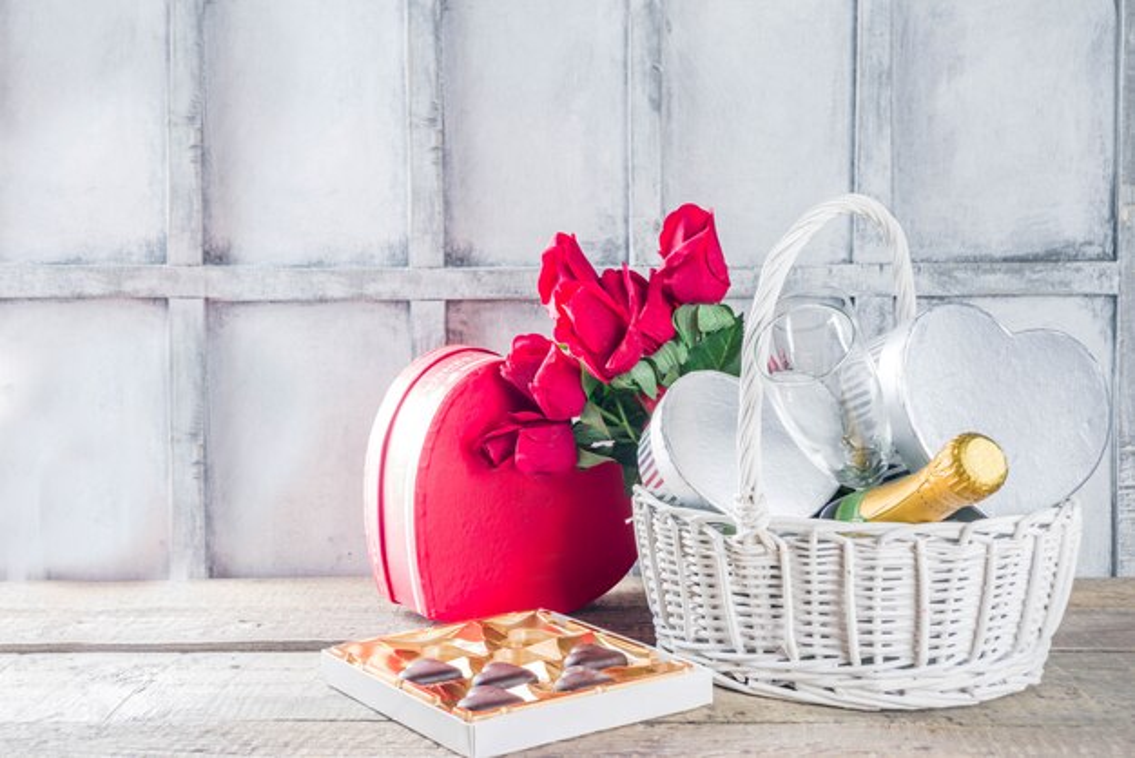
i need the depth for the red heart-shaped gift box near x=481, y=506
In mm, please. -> 1303mm
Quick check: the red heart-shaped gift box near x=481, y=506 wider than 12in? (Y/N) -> N
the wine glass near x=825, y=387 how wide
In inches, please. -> 2.8in
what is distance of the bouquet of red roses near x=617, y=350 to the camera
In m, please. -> 1.219m
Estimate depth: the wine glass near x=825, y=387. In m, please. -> 1.126m
